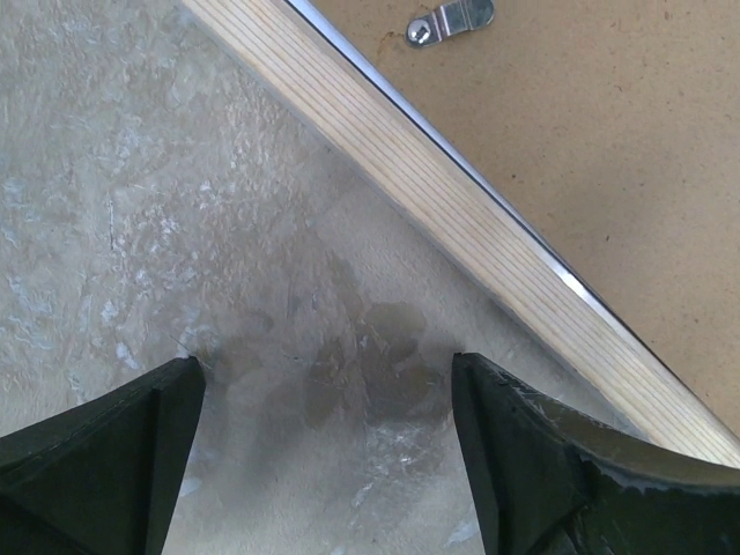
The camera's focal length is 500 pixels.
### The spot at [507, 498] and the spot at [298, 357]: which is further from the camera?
spot at [298, 357]

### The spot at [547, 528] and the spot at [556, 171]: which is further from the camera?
spot at [556, 171]

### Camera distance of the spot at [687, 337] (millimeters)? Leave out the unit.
154

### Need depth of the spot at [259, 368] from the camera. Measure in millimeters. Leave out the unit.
150

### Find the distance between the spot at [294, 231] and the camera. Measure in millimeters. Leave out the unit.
144

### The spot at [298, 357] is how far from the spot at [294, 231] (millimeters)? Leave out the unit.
38

